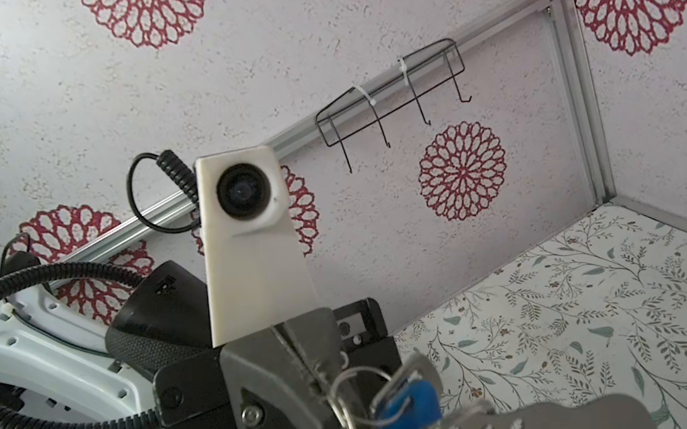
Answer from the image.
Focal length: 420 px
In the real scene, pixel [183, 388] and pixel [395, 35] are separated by 621 mm, point to point.
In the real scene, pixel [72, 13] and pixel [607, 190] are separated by 915 mm, point to point.
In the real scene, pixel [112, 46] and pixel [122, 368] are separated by 468 mm, point to point.
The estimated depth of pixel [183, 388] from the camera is 162 mm.
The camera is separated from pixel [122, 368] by 316 mm.
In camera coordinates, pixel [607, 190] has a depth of 786 mm.
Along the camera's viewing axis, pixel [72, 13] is 595 mm out.
